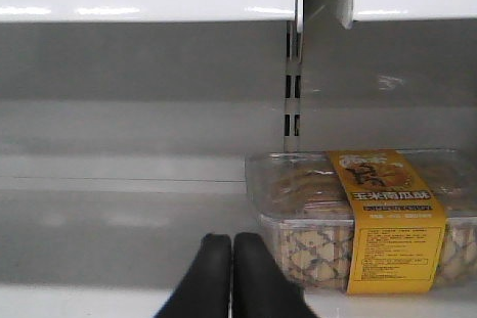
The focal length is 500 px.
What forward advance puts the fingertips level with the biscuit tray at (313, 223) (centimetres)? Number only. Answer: 26.4
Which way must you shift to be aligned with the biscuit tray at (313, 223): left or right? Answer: right
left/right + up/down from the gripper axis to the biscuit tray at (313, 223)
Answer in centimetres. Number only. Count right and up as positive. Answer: (7.1, -14.1)
